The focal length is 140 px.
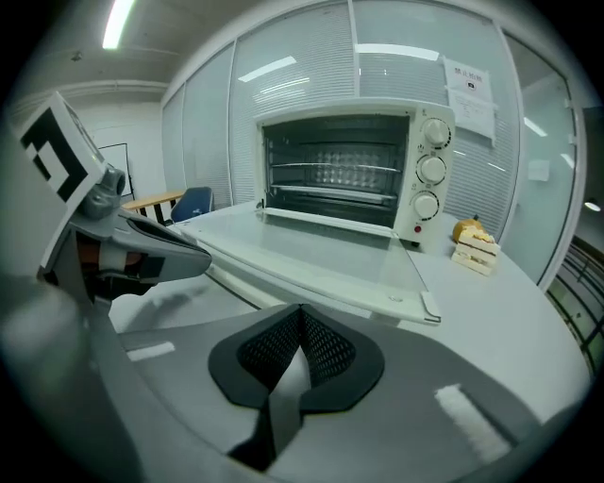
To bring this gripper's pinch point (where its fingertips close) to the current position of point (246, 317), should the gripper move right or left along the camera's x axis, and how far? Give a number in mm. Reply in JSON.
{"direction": "left", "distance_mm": 30}

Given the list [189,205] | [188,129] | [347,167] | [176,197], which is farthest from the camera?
[188,129]

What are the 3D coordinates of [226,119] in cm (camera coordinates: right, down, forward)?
(-68.2, -104.8, 95.8)

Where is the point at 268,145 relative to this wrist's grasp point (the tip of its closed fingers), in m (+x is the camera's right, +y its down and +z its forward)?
(-0.079, -0.282, 0.211)

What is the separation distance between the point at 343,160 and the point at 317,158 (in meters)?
0.093

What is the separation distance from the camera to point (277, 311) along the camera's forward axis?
9.3 centimetres

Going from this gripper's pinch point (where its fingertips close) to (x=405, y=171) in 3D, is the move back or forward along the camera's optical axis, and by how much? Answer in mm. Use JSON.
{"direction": "forward", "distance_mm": 91}

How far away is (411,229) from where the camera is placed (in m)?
0.216

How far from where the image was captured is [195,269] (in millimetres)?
119

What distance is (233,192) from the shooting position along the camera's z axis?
4.048 feet

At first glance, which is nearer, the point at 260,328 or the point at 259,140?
the point at 260,328

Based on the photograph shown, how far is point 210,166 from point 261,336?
1.687 metres

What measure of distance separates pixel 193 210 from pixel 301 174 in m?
0.778

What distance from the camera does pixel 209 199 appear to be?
784 millimetres

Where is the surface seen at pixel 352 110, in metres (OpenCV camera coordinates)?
(0.088, -0.221, 0.192)

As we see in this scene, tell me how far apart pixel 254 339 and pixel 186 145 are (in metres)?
2.276

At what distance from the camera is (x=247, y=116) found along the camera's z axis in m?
0.877

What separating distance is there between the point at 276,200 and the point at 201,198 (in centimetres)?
73.3

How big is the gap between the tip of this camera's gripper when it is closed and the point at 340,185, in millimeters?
456

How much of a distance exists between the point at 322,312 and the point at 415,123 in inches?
11.57

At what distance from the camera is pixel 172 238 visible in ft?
0.374

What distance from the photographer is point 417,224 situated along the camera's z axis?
0.207 meters

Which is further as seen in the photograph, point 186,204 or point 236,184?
point 236,184

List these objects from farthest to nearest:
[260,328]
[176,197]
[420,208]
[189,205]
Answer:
[176,197], [189,205], [420,208], [260,328]

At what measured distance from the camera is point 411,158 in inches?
7.10

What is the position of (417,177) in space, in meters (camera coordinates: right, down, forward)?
(0.186, -0.095, 0.183)

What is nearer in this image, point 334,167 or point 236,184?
point 334,167
